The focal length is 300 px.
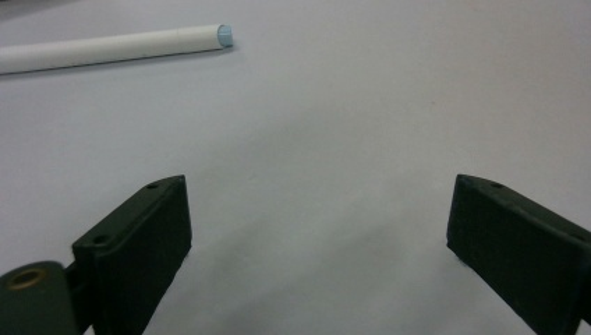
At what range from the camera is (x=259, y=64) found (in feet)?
0.544

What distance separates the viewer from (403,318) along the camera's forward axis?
0.335 feet

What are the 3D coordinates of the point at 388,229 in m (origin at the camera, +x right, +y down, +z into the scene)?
(0.037, 0.025, 0.118)

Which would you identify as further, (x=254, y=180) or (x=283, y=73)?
(x=283, y=73)

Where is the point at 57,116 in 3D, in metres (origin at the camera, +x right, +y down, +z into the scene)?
(-0.114, -0.024, 0.145)

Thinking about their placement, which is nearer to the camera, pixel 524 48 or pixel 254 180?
pixel 254 180

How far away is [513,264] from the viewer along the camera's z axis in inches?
2.74

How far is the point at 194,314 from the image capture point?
0.101 metres

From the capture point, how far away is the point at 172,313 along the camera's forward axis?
10.1cm

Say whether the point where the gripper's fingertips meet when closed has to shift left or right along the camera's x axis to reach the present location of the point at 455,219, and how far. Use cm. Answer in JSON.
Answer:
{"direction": "right", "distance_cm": 3.7}

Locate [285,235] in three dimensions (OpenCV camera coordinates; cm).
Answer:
(-0.3, 2.6, 11.7)

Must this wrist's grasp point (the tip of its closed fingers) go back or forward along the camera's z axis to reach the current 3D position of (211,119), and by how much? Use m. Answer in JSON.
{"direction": "forward", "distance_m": 0.033}

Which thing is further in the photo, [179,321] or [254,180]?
[254,180]

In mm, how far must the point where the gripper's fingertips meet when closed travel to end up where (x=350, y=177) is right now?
22

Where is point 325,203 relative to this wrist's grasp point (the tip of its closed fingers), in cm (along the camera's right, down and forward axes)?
(0.2, 0.8, 1.1)

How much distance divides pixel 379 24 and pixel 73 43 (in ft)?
0.568

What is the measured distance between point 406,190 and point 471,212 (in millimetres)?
45

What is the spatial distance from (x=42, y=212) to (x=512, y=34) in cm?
26.2

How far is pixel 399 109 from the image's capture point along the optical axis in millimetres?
151

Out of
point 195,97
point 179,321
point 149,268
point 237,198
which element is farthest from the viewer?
point 195,97

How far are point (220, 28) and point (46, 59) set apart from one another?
9.1cm

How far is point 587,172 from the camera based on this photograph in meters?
0.133

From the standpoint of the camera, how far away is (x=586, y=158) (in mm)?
137

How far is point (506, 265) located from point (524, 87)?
132 millimetres

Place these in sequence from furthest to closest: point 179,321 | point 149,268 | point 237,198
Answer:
point 237,198 → point 179,321 → point 149,268

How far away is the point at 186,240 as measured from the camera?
9.6cm

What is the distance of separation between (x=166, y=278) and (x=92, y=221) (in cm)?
6.1
